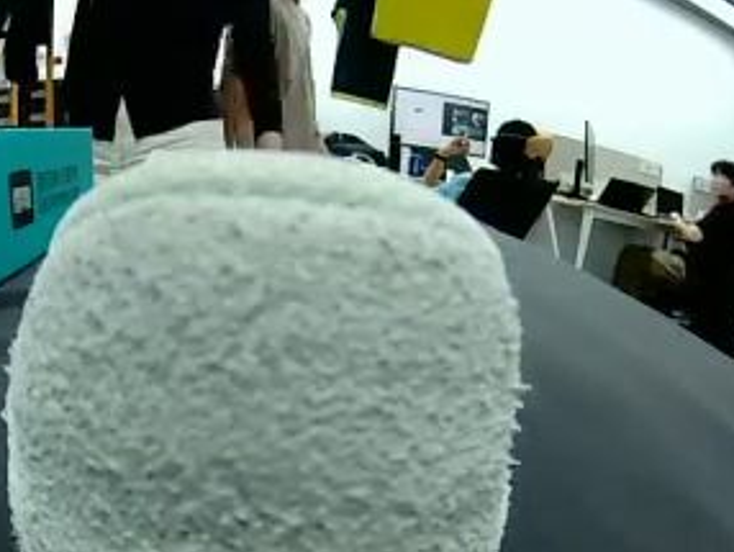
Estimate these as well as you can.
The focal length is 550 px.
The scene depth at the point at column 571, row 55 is 3331 mm.
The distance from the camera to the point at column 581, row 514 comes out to 187 mm.
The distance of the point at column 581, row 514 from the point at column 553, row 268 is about 528 mm.
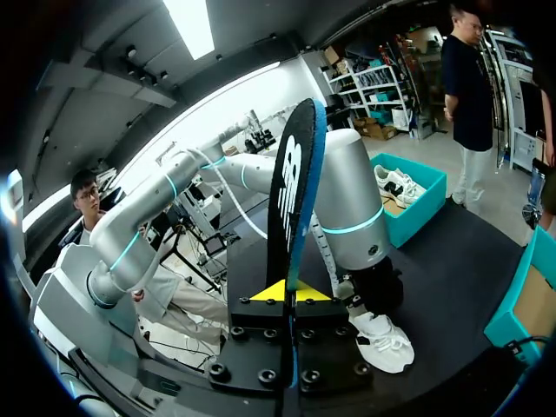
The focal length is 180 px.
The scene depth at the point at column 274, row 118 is 3779 mm.
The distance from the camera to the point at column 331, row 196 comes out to 208 mm.
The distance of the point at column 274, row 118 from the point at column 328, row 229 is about 4196 mm.
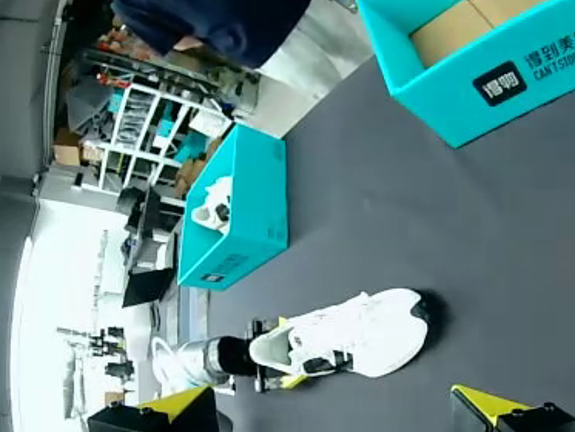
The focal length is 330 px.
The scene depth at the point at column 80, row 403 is 1786 mm.
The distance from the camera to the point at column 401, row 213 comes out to 454 mm.
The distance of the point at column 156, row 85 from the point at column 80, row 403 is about 3030 mm.
